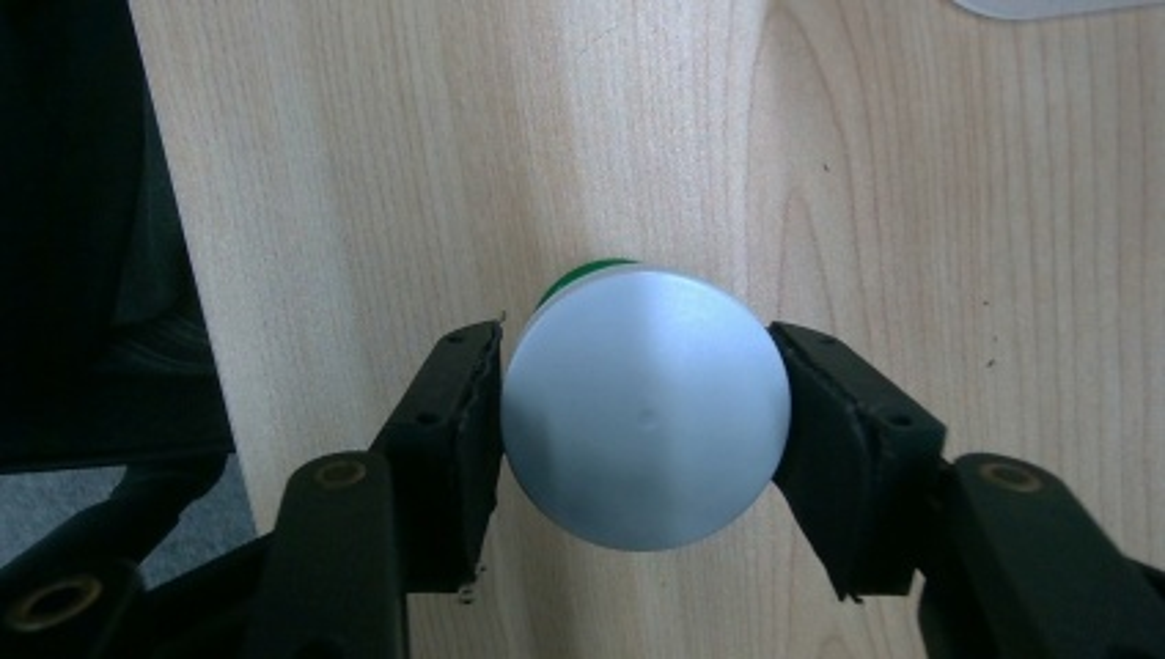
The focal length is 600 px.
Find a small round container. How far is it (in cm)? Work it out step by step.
Pixel: (614, 372)
Opposite edges: (607, 544), (684, 274)
Span in pixels = √((684 − 607)² + (544 − 274)²) = 281 px
Real span ≈ 3.7 cm
Distance from the camera = focal length × real span ÷ span in pixels = 600 × 3.7 ÷ 281 = 7.9 cm
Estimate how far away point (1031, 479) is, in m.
0.066
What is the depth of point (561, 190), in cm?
13.0
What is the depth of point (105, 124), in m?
0.195
